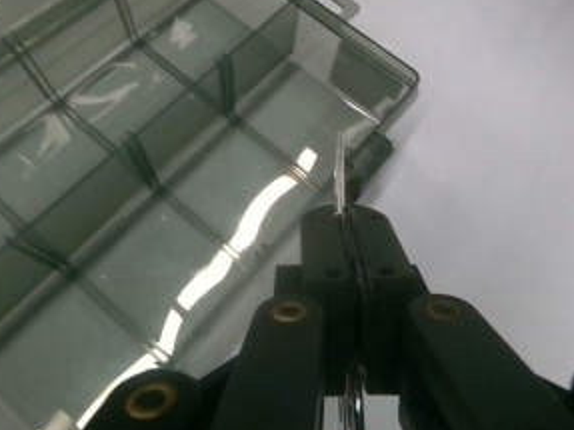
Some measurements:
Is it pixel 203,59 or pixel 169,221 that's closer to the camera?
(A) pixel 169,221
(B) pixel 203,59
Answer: A
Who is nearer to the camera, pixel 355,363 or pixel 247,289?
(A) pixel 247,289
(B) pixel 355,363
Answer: B
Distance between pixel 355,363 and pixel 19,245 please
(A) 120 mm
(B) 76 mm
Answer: A
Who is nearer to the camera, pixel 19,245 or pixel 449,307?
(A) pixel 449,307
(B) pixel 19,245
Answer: A
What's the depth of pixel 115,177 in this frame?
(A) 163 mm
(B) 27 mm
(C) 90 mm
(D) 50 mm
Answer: A
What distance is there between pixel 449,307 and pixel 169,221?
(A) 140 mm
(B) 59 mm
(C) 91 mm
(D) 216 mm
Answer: A
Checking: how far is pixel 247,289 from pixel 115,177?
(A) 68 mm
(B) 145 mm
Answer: A
